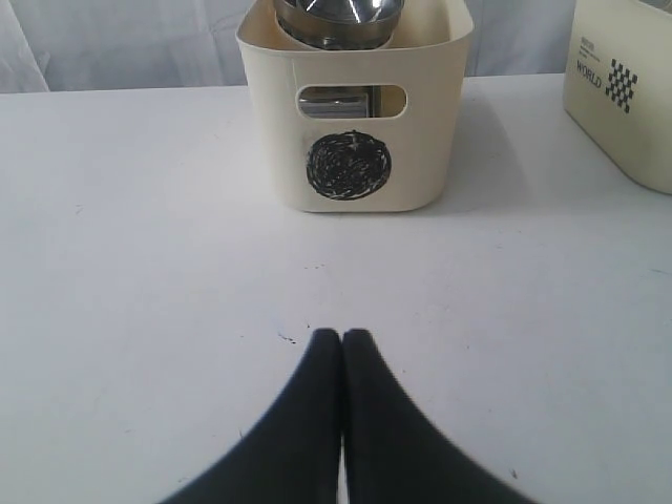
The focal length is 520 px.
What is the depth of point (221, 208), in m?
0.461
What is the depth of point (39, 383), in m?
0.308
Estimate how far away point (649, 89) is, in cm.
41.5
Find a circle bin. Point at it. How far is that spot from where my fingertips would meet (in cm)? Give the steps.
Where the fingertips would meet: pixel (341, 366), depth ≈ 12.0 cm
Circle bin: pixel (381, 163), depth ≈ 40.5 cm
Forward = object depth - fingertip depth = 40.5 - 12.0 = 28.5 cm
Right of the fingertips ≈ 3.5 cm
Down from the fingertips ≈ -8.3 cm
Straight-line distance = sqrt(forward^2 + right^2 + down^2) = sqrt(28.5^2 + 3.5^2 + (-8.3)^2) = 29.9 cm
